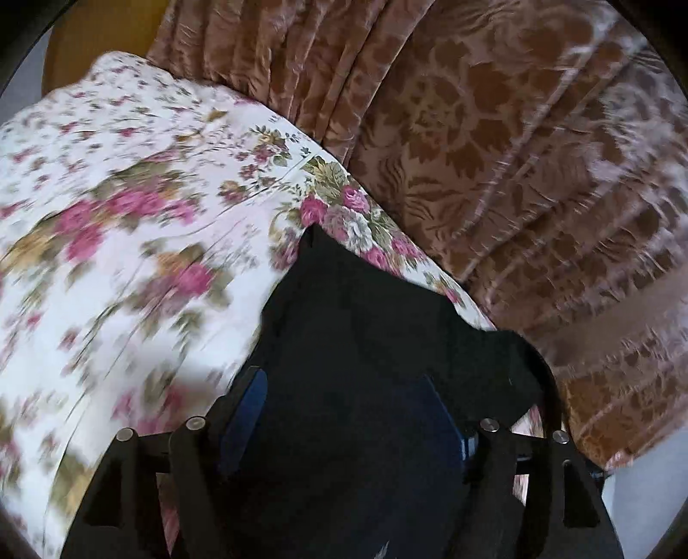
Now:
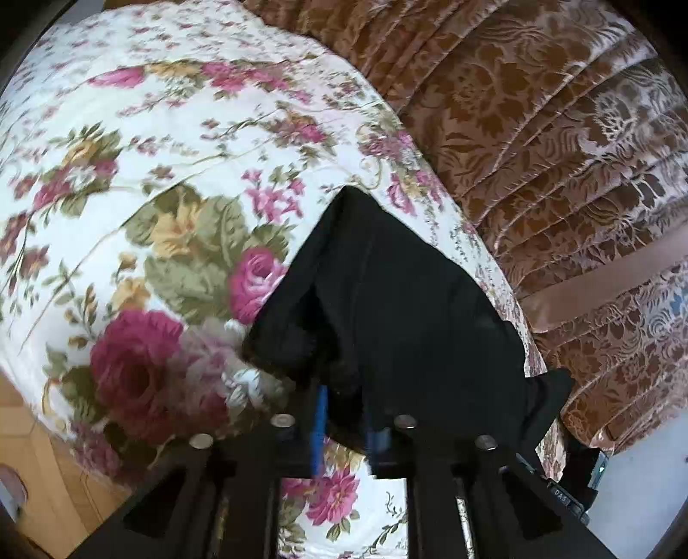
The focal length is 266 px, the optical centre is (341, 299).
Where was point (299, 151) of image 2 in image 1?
[176, 325]
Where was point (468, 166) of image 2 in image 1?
[442, 218]
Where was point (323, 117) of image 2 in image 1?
[217, 231]
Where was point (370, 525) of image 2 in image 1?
out of view
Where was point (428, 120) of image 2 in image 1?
[383, 163]
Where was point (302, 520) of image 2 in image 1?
out of view
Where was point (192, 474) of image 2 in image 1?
on the gripper
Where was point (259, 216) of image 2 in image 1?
hidden
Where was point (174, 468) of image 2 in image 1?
on the gripper
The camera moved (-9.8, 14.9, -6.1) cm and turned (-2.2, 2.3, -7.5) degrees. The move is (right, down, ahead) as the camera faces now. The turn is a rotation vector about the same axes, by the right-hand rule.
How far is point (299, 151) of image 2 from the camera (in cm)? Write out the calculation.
Match in image 1: (176, 325)
Lens distortion: too large to triangulate
Estimated depth ≈ 23.5 cm
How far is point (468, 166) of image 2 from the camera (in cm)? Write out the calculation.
Match in image 1: (442, 218)
Lens distortion: too large to triangulate
Estimated depth ≈ 44.9 cm
